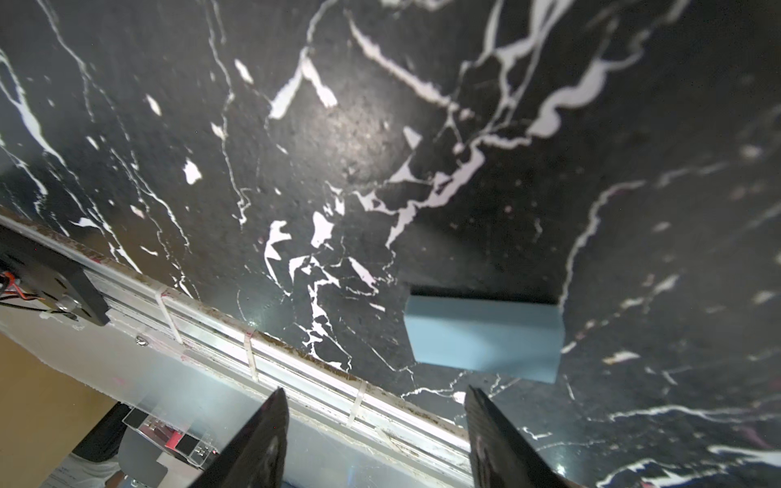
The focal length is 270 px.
**Question:** How should I move, left or right, to get my gripper in line with the smooth blue block eraser?
**Answer:** right

